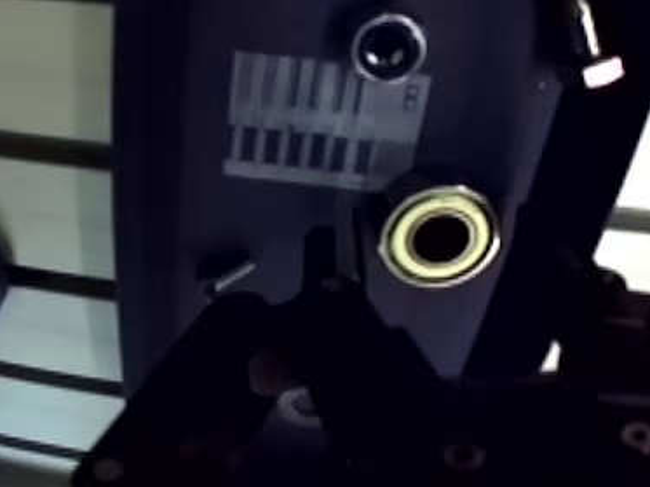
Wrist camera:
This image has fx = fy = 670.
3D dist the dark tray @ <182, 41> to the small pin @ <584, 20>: 3.9 inches
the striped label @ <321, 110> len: 2.0 inches
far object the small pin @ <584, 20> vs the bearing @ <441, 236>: The bearing
